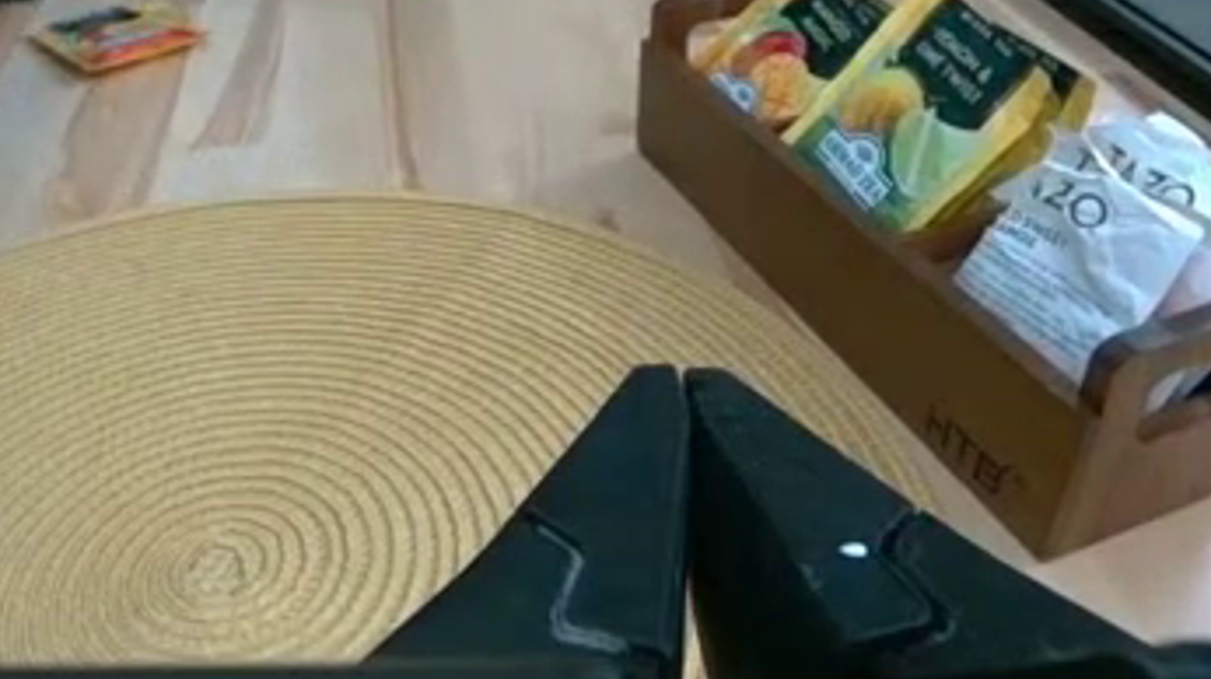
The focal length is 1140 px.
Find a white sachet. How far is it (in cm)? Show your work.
Pixel: (1083, 246)
Edge pixels: (1015, 332), (1125, 186)
Span in pixels = √((1125 − 1015)² + (332 − 186)²) = 183 px
Actual span ≈ 4.7 cm
Distance = focal length × actual span / span in pixels = 1140 × 4.7 / 183 = 29.3 cm
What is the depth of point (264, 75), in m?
0.53
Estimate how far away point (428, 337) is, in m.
0.36
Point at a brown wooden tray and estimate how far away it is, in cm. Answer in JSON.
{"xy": [1076, 463], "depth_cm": 27.7}
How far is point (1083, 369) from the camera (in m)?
0.28
